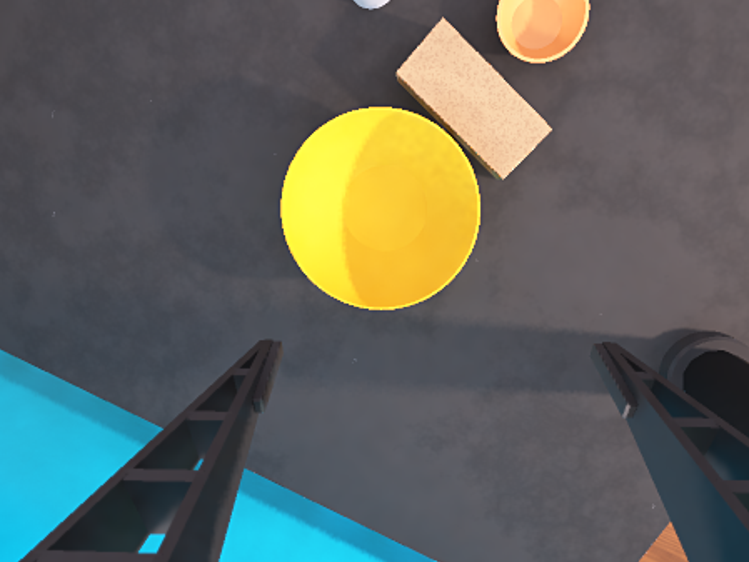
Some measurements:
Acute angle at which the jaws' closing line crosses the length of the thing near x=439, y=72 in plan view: 43°
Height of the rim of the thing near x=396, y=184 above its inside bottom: 6.2 cm
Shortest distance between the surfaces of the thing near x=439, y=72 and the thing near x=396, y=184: 1.4 cm
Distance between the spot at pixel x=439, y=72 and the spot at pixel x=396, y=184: 11.3 cm
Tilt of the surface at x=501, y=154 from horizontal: 0°
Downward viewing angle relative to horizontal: 76°
